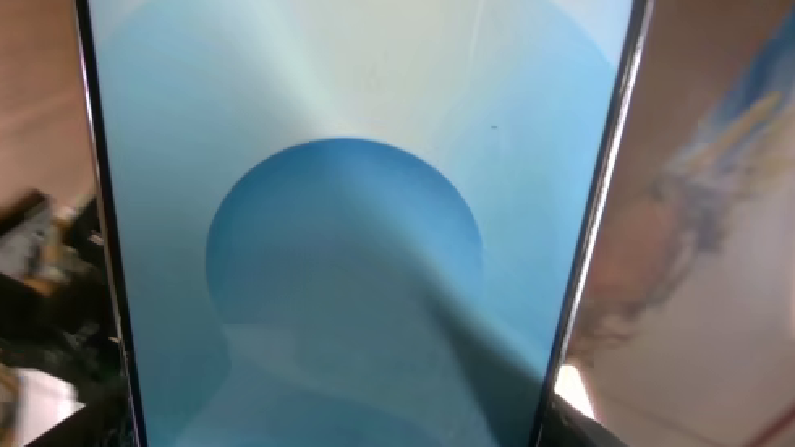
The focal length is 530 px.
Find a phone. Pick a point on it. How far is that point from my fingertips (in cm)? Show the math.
Where the fingertips would meet: pixel (330, 414), depth ~ 9.5 cm
Phone: pixel (358, 89), depth ~ 6.7 cm
Forward = object depth - fingertip depth = 6.7 - 9.5 = -2.8 cm
Right of the fingertips ~ 0.4 cm
Down from the fingertips ~ -5.1 cm
Total distance = sqrt(forward**2 + right**2 + down**2) = sqrt((-2.8)**2 + 0.4**2 + (-5.1)**2) = 5.8 cm
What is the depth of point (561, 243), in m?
0.075
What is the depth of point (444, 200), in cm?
7.3
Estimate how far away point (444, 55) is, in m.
0.066
